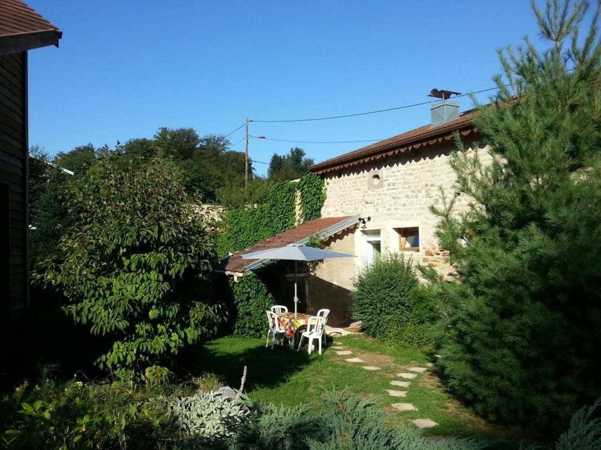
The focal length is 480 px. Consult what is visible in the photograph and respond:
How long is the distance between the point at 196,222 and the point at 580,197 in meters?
4.26

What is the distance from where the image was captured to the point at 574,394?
15.8ft

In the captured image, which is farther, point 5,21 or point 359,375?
point 359,375

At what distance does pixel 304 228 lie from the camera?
12875 mm

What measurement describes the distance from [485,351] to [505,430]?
0.91 metres

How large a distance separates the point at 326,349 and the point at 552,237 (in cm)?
584

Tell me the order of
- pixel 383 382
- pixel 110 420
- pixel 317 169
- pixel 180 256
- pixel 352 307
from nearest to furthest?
pixel 110 420
pixel 180 256
pixel 383 382
pixel 352 307
pixel 317 169

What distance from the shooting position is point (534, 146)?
5.50m

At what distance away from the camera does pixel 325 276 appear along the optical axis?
40.8 ft

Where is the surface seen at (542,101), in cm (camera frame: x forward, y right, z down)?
(567, 288, -148)

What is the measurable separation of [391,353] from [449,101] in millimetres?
6079

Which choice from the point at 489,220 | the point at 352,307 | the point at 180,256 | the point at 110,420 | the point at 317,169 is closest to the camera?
the point at 110,420

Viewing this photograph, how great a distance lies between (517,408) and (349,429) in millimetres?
2936

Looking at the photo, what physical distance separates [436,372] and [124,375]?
200 inches

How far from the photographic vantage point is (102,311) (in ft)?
16.4

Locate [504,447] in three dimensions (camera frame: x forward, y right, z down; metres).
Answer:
(4.70, 2.02, 2.20)

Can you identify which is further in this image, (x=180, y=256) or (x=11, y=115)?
(x=11, y=115)

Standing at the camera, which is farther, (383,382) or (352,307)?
(352,307)

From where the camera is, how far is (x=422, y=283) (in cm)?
1039

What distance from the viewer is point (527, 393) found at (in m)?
5.14

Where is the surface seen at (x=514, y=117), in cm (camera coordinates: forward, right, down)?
(590, 265, -133)

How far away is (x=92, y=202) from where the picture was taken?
5.38m

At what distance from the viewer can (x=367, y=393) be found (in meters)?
6.95
